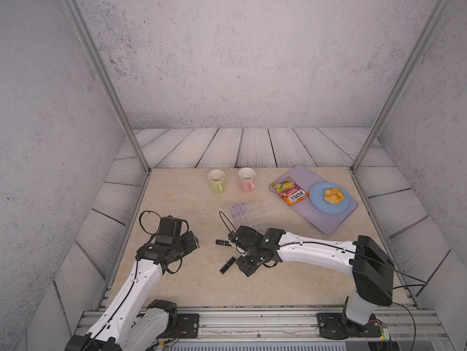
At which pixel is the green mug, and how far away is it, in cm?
(216, 177), 108.3 cm
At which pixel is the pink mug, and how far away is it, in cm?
(246, 175), 108.0 cm
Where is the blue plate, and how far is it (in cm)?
(316, 195), 108.8 cm
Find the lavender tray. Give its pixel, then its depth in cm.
(307, 178), 118.7 cm
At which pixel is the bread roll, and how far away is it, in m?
(334, 196), 1.065 m
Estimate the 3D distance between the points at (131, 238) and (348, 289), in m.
0.915
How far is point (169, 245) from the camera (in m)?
0.620
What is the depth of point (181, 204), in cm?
109.2
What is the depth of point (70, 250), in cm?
70.9
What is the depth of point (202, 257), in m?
0.912
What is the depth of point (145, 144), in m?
1.148
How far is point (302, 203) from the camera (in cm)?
106.6
